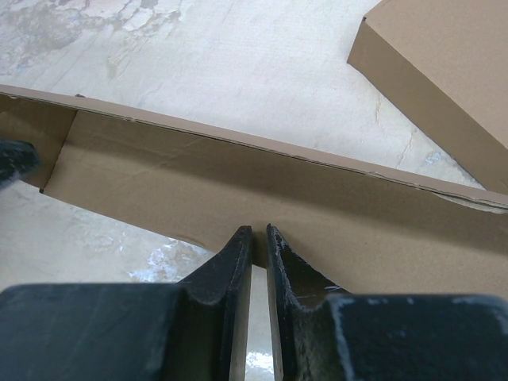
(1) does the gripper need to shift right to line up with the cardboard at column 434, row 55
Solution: Yep
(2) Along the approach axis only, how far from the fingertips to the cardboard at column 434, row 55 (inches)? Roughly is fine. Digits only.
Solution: 8
